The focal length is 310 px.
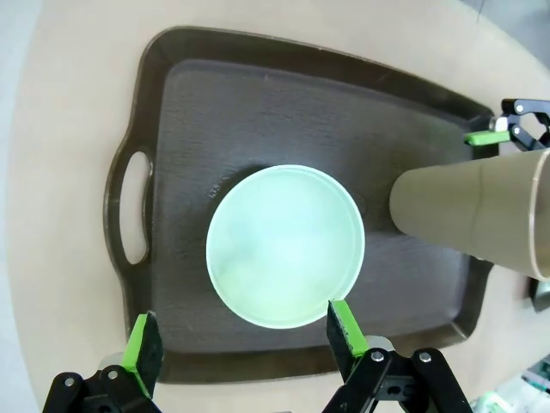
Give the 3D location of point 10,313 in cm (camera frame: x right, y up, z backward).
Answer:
(-24.5, -9.6, -21.2)

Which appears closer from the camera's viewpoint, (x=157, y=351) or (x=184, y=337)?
(x=157, y=351)

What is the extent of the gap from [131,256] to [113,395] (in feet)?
0.54

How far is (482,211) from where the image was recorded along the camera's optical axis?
17.3 centimetres

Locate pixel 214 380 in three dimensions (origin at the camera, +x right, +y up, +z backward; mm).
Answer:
(-46, -143, -238)

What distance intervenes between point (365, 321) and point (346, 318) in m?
0.20

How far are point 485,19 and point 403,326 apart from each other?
47.0 centimetres

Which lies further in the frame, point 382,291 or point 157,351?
point 382,291

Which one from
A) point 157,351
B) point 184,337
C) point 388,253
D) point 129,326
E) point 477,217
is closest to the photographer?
point 157,351

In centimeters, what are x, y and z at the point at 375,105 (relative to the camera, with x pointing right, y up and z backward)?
(10.3, 10.4, -27.8)

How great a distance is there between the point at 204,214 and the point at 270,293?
0.08 m

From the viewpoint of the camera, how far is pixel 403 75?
26.3 cm

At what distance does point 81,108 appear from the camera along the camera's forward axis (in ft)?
0.72

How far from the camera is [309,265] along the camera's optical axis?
0.26 meters

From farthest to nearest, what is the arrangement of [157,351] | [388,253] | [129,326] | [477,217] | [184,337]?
[388,253], [184,337], [129,326], [477,217], [157,351]

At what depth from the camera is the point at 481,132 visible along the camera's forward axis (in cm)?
21.0

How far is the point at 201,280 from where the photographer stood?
0.824 feet

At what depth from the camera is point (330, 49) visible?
24.5 centimetres

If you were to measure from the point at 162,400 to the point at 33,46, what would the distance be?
1.185 ft

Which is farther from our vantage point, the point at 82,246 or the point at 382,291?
the point at 382,291

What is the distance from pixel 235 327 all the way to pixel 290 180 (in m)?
0.13

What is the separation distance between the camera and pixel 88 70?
0.717 feet

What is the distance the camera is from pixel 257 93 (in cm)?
25.1
